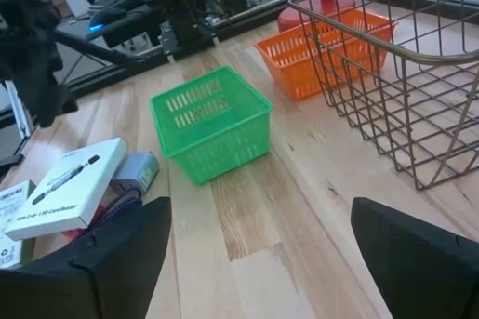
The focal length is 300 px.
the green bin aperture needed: 11.3 cm
